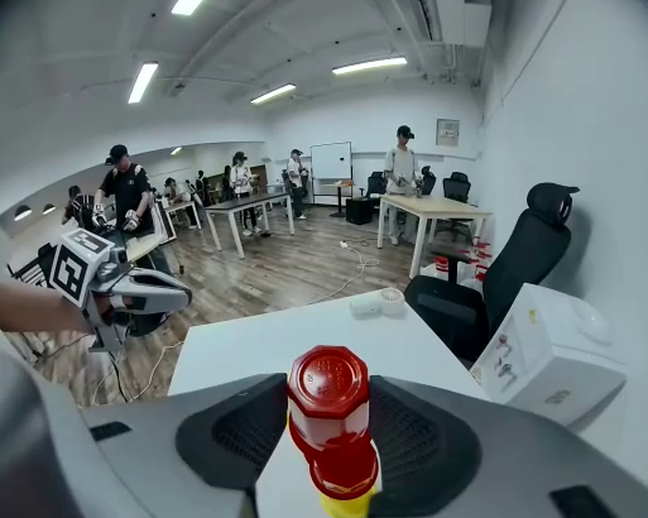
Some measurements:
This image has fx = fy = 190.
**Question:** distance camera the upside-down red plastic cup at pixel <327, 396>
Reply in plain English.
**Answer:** 0.09 metres, roughly.

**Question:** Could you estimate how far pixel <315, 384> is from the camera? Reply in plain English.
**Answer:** I'd say 0.09 metres.

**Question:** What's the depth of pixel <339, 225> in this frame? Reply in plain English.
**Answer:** That's 3.86 metres.

